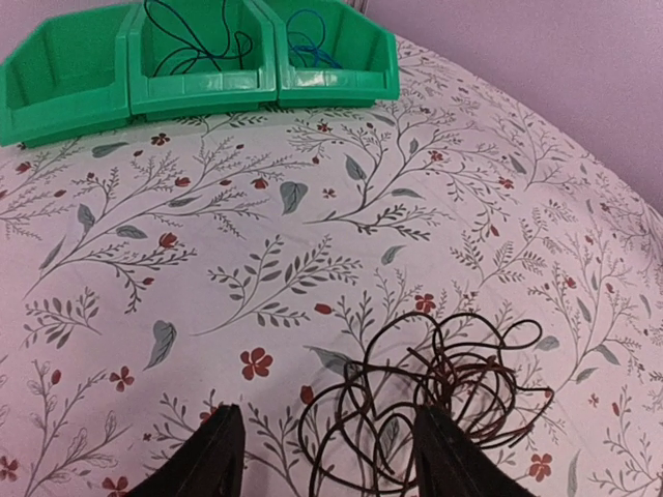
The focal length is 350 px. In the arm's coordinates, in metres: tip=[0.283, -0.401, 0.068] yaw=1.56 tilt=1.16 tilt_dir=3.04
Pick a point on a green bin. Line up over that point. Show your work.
Green bin: pixel (357, 44)
Spot straight below the gripper: (302, 448)
Offset right in the image ≈ 0.035 m
Offset up in the image ≈ 0.370 m
Image right, in the arm's axes = (cos(yaw), sin(yaw)) = (cos(1.56), sin(1.56)) = (0.011, 1.000)
Image up, in the arm's axes = (-sin(yaw), cos(yaw)) = (-1.000, 0.011)
Move = offset right × image right + offset up × image up = 0.035 × (0.011, 1.000) + 0.370 × (-1.000, 0.011) = (-0.370, 0.039) m
Goal = tip + move = (0.283, -0.401) + (-0.370, 0.039) = (-0.087, -0.362) m
Distance to move = √((-0.370)² + 0.039²) = 0.372 m
Lined up before moving (within 0.02 m)? 0.372 ≥ 0.02, so no
